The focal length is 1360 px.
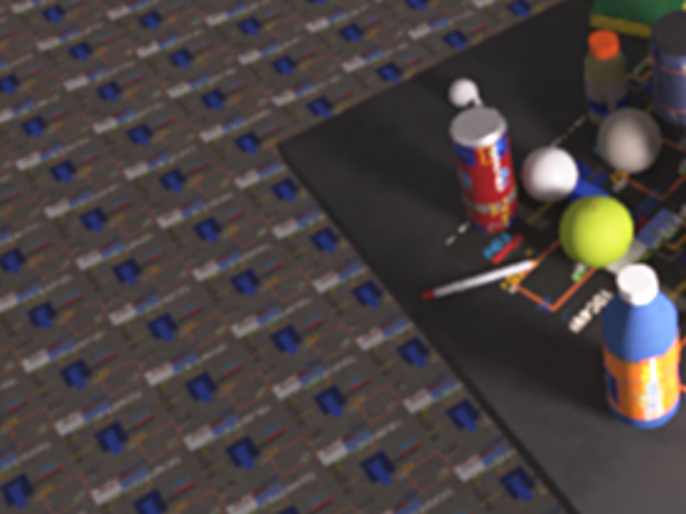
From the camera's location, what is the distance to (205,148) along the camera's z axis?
288.1 cm

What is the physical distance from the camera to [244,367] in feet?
8.183

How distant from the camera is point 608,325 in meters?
1.134

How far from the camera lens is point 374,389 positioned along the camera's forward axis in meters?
2.405

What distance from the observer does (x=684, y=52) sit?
1.358 meters

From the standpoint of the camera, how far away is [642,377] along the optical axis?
1.151 meters

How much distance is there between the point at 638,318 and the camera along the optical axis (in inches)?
43.72

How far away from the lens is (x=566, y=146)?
1454 mm

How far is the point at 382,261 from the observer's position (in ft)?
4.593
